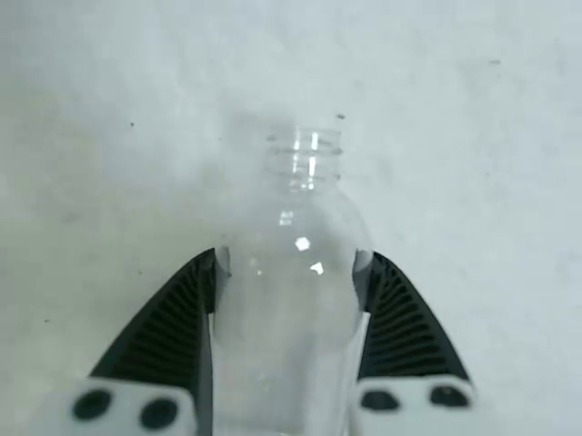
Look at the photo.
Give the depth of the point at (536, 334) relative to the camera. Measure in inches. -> I'd say 5.7 inches.
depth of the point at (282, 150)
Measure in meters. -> About 0.126 meters.
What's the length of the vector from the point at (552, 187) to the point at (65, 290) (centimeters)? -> About 16.3 centimeters.
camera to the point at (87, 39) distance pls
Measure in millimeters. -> The camera is 121 millimeters from the point at (87, 39).
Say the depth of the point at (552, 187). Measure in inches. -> Roughly 5.2 inches from the viewpoint.
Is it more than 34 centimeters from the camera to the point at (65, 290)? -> nope
